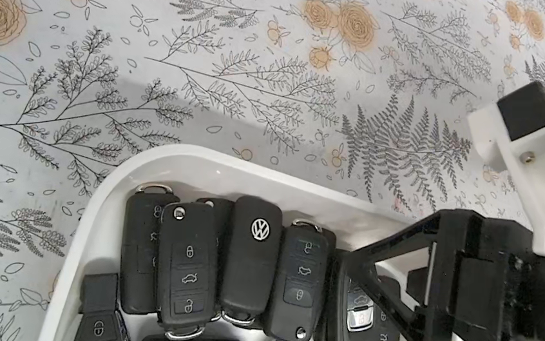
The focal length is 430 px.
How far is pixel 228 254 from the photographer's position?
10.79 inches

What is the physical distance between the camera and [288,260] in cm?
28.7

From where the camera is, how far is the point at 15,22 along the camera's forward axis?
26.7cm

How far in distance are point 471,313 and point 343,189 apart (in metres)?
0.166

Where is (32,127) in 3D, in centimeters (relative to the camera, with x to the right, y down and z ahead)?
(-14.2, -2.6, 26.5)

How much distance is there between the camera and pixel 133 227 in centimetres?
26.3

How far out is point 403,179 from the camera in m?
0.385

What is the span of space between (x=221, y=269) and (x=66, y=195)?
0.101 metres

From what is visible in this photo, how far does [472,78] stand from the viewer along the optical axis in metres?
0.449

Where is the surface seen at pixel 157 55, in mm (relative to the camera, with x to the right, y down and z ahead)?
(-80, -77, 304)

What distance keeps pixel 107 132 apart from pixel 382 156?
224 mm

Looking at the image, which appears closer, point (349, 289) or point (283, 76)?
point (349, 289)

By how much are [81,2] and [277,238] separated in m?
0.195

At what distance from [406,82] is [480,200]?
132 mm

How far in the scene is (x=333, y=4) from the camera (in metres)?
0.381

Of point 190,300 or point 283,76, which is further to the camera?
point 283,76

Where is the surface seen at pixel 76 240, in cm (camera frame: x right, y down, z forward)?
(-8.9, 2.9, 21.0)

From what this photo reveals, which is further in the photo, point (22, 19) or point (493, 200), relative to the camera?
point (493, 200)

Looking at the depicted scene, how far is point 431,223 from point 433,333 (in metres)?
0.050

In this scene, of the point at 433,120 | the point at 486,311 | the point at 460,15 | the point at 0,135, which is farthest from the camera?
the point at 460,15

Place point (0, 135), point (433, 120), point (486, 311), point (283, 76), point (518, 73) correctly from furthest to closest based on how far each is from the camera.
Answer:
point (518, 73) > point (433, 120) > point (283, 76) > point (0, 135) > point (486, 311)

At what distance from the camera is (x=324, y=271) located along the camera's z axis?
29.8 centimetres

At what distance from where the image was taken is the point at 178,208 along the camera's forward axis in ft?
0.859
